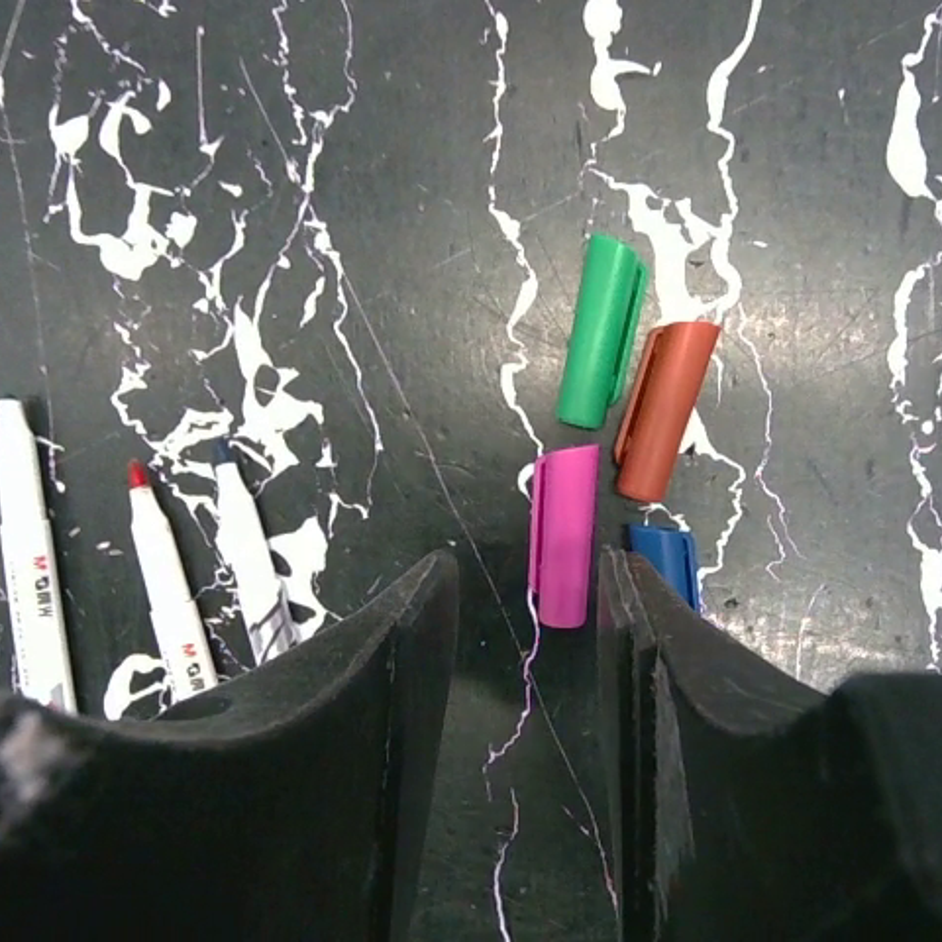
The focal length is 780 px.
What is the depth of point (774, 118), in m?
0.174
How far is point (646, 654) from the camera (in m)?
0.092
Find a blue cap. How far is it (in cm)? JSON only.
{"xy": [670, 550], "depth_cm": 17.3}
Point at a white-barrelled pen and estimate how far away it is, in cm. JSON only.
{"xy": [42, 652], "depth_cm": 18.3}
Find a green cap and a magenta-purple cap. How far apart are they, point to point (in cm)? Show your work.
Green cap: at (613, 279), depth ≈ 16.8 cm
Magenta-purple cap: at (564, 475), depth ≈ 17.3 cm
Offset across the image ≈ 4.4 cm
Depth offset = 17.3 − 16.8 = 0.5 cm
Total distance = √(offset across the image² + depth offset²) = √(4.4² + 0.5²) = 4.4 cm
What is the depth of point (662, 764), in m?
0.072
